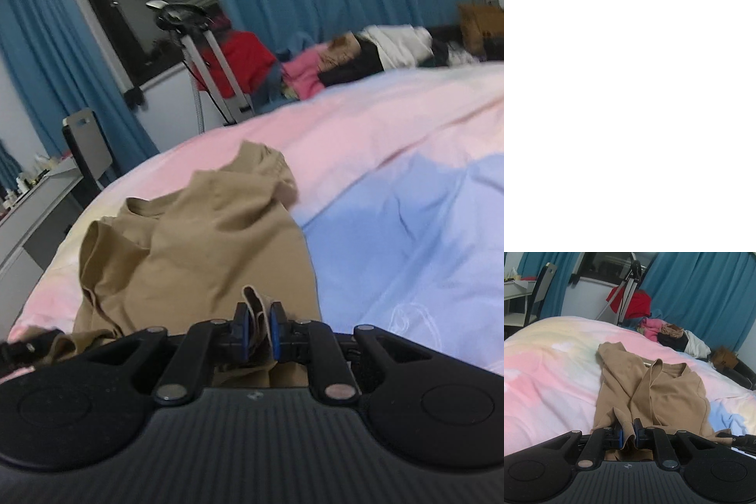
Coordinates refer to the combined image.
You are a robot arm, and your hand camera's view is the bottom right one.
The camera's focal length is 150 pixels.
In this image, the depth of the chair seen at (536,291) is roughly 77.0 cm.
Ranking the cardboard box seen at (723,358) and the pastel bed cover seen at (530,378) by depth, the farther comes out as the cardboard box.
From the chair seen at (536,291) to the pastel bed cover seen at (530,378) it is 101.6 cm.
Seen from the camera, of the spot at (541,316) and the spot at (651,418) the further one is the spot at (541,316).
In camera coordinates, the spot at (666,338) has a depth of 122.4 cm.
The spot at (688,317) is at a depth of 149.2 cm.
